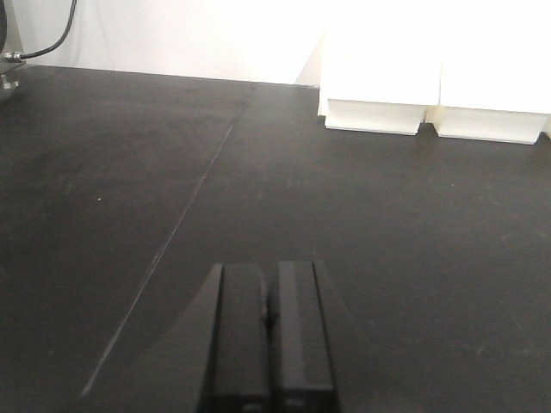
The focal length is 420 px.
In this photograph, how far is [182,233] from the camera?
1.283 ft

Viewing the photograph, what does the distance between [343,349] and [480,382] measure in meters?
0.243

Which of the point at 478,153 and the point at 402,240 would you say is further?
the point at 478,153

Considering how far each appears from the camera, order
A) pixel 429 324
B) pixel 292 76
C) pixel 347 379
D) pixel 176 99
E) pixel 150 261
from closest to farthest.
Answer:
pixel 347 379, pixel 429 324, pixel 150 261, pixel 176 99, pixel 292 76

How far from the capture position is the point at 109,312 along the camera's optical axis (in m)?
0.307

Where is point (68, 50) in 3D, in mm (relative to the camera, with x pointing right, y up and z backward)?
(-391, 269, -845)

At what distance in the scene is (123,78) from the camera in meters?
0.799

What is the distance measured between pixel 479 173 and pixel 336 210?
20.3cm

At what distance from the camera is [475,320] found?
1.024 ft

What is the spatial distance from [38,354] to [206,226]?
0.560 feet

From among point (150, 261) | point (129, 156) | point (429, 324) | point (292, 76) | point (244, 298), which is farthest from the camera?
point (292, 76)

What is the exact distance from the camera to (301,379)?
72 mm

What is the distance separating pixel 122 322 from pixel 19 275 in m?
0.103

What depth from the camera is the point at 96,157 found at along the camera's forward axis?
1.692 ft

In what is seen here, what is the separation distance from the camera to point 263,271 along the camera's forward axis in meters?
0.347

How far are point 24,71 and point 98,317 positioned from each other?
0.686 metres

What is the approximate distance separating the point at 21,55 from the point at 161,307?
24.34 inches

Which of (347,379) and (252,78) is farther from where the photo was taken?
(252,78)

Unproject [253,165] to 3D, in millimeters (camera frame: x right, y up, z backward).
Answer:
(-16, 25, -509)

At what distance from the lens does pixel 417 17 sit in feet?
2.387

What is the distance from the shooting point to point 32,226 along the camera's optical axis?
393 millimetres

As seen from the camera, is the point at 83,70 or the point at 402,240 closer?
the point at 402,240

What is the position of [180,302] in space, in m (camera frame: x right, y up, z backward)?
(-0.064, -0.086, -0.317)
